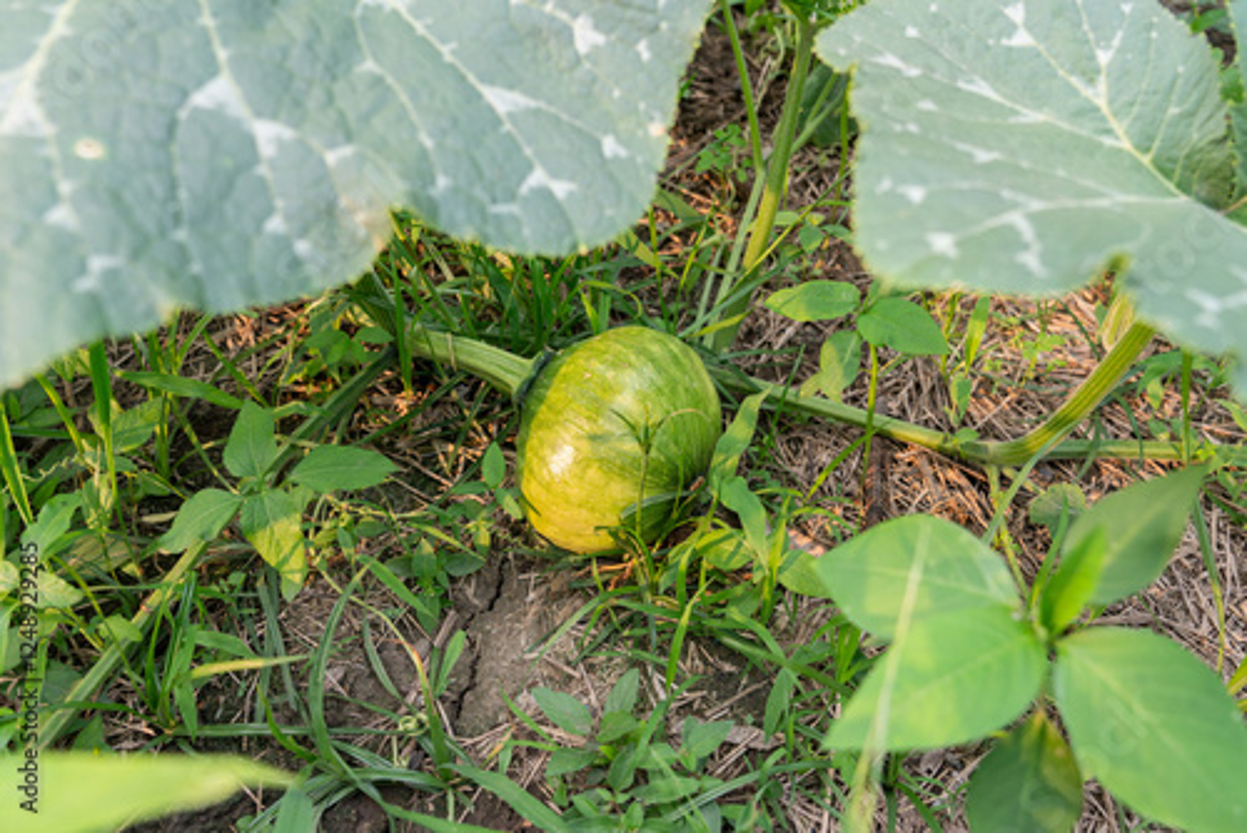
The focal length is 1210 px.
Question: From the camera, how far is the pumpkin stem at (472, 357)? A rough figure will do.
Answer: 87 centimeters.

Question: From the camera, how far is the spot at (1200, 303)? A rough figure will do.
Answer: 54 centimeters.

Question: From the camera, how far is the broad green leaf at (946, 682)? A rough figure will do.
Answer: 50 centimeters.

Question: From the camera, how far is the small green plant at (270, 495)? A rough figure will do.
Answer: 75 centimeters.

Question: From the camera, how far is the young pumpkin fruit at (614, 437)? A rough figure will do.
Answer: 79 centimeters.

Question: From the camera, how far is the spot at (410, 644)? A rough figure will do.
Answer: 80 centimeters.

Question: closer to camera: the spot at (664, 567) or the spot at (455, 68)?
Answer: The spot at (455, 68).

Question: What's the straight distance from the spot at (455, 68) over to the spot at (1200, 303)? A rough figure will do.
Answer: 37 centimeters.

